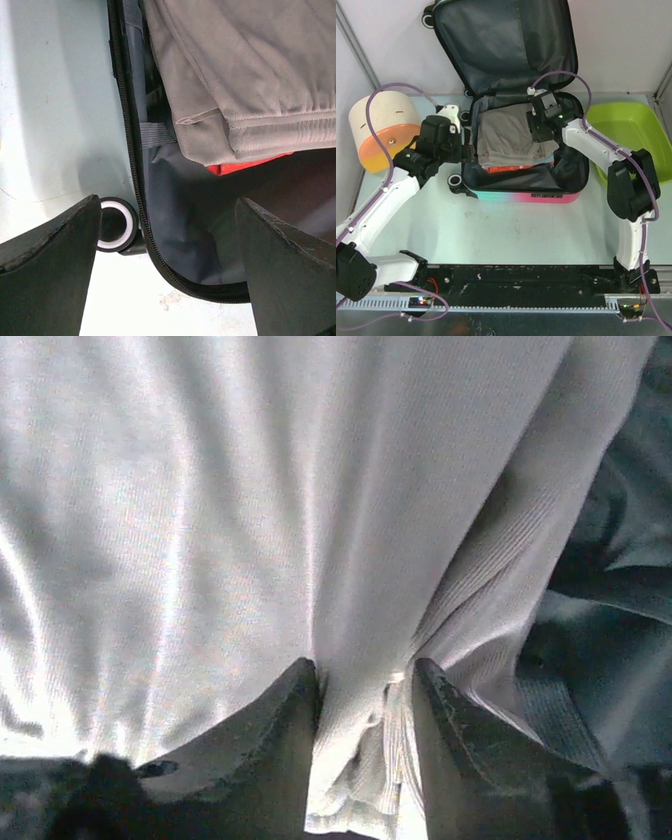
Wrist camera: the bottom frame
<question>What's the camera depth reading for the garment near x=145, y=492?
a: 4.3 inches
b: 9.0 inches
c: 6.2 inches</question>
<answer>c</answer>
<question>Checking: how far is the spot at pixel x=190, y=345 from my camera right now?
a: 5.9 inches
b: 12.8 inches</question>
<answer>a</answer>
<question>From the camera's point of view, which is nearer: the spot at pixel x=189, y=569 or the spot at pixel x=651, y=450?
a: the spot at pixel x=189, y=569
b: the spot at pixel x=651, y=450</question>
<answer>a</answer>
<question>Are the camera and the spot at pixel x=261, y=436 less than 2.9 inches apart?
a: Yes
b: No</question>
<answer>b</answer>
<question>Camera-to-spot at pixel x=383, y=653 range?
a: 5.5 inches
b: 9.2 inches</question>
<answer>a</answer>
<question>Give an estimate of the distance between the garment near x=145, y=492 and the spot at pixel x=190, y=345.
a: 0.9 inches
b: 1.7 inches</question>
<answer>b</answer>
